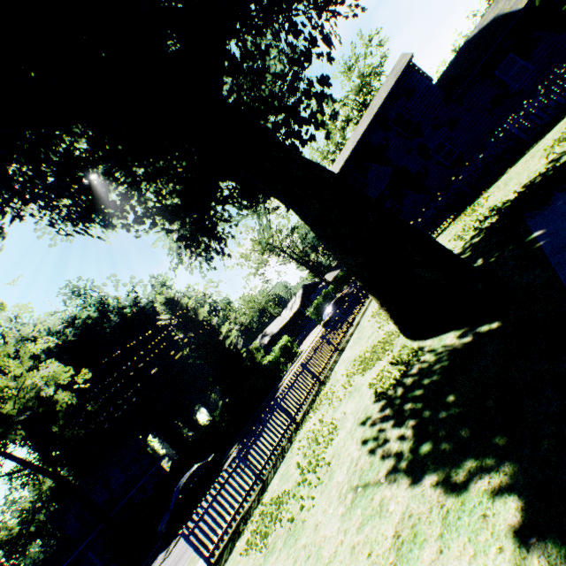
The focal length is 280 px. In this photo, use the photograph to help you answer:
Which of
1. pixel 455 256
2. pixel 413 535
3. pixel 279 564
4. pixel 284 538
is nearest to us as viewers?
pixel 413 535

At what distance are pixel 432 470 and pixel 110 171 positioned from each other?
13.9 meters

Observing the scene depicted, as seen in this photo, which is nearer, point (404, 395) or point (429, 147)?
point (404, 395)

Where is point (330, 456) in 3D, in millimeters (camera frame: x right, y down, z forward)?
(1128, 4143, 6746)

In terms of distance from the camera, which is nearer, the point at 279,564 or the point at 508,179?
the point at 279,564

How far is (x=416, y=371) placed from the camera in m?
6.23

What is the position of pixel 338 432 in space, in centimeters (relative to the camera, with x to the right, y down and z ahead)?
(143, 387, 730)

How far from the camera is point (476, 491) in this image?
3.08 meters

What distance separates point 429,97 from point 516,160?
8.76 m

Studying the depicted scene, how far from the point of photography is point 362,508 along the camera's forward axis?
4434 mm

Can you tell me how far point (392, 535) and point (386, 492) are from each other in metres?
0.68

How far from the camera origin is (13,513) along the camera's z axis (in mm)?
62469

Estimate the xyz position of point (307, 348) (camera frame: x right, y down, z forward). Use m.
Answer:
(2.69, 7.19, 31.30)

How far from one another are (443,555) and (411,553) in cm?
45

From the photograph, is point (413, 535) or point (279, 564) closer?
point (413, 535)

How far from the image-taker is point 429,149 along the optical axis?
19.7m

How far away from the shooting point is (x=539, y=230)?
6180mm

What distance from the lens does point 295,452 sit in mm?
9102

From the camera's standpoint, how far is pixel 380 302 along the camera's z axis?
773cm

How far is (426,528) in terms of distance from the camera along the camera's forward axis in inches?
128

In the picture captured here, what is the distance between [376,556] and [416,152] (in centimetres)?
2248

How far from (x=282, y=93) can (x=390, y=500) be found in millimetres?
15940

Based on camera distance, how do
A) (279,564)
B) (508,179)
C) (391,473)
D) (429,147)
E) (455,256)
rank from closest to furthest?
(391,473) < (279,564) < (455,256) < (508,179) < (429,147)
